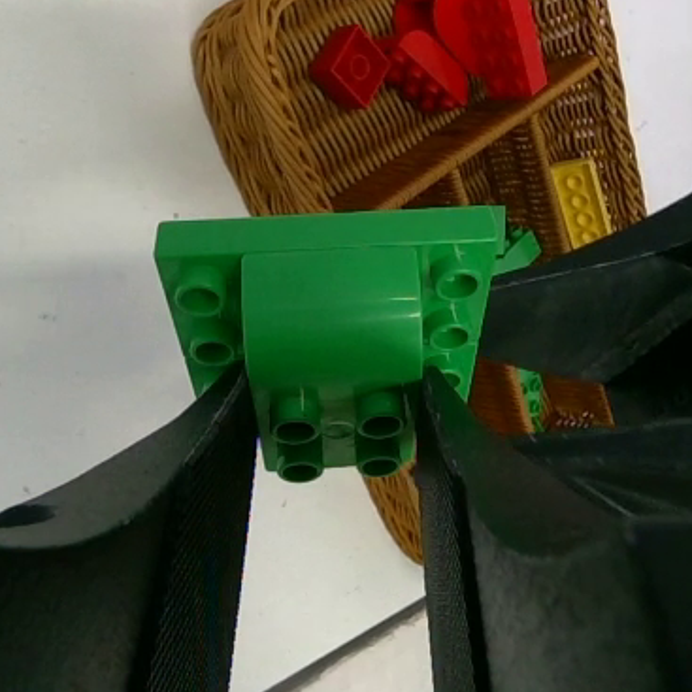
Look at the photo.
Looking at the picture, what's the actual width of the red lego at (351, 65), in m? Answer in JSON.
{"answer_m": 0.038}

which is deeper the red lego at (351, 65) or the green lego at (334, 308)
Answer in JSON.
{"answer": "red lego"}

